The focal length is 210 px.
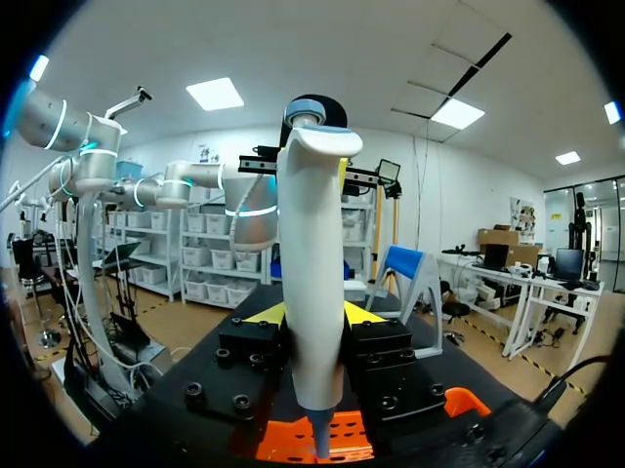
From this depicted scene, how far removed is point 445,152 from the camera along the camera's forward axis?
9.189 ft

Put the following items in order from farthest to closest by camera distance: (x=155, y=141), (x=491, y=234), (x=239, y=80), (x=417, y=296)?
1. (x=155, y=141)
2. (x=491, y=234)
3. (x=239, y=80)
4. (x=417, y=296)

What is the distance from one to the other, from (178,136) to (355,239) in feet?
11.20

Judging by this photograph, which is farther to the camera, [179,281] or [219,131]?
[219,131]

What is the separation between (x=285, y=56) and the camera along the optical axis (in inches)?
54.40

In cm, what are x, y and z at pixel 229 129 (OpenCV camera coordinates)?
(-139.6, -158.1, 279.2)

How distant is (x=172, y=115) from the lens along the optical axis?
84.65 inches

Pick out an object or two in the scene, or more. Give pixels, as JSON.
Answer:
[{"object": "pipette", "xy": [311, 283]}]

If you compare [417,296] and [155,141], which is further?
[155,141]

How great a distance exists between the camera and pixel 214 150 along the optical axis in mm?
2781

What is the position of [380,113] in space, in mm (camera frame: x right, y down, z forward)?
(839, -1522, 2331)

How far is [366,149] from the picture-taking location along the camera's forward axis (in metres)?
2.78

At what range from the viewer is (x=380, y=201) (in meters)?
2.14

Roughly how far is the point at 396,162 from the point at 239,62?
2.45m

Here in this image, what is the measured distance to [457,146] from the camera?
9.202 ft

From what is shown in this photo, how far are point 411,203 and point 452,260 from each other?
3.422 ft

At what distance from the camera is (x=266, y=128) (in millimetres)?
2792

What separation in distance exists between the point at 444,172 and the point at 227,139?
3.51 metres
